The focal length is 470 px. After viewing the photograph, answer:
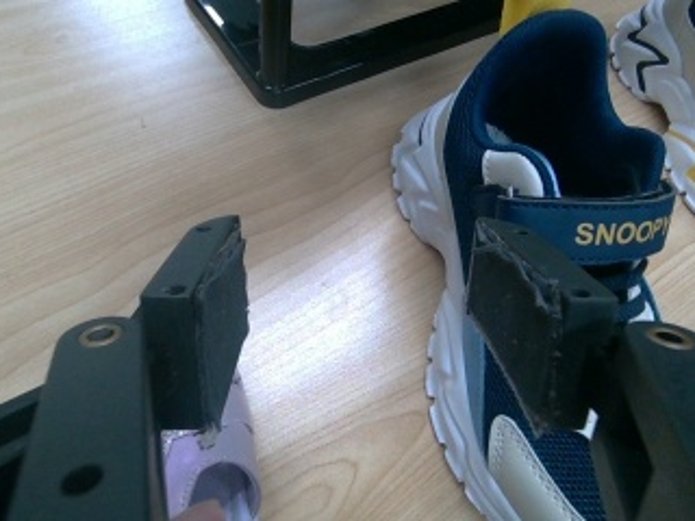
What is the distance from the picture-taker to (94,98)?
261 mm

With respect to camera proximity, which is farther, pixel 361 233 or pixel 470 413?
pixel 361 233

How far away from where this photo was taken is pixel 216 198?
24.2cm

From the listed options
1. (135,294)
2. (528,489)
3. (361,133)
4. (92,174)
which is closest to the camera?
(528,489)

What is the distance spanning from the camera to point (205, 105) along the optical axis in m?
0.271

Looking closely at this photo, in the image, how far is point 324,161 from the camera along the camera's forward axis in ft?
0.866

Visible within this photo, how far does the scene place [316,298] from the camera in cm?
22.4

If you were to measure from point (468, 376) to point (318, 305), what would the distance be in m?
0.075

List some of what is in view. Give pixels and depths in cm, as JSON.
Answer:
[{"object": "lilac sandal", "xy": [218, 465], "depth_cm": 14.5}]

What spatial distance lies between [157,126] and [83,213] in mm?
66

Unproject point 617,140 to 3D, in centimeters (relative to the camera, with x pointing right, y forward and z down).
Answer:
(10.7, 19.1, -4.8)

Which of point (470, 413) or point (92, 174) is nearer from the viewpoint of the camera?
point (470, 413)

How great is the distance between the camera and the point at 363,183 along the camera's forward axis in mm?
261

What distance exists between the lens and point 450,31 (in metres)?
0.320

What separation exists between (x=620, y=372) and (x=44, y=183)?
25.7 centimetres

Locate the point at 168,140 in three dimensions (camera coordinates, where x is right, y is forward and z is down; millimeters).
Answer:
(-99, 255, -67)

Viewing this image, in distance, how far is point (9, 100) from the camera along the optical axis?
0.823ft
